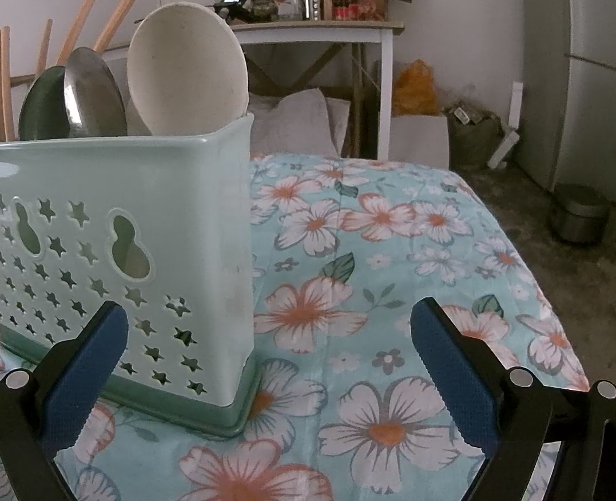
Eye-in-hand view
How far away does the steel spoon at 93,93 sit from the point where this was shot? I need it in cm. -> 11.3 centimeters.
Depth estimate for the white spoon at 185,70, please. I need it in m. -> 0.110 meters.
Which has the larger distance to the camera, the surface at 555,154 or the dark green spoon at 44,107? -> The surface at 555,154.
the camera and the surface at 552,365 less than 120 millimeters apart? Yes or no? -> No.
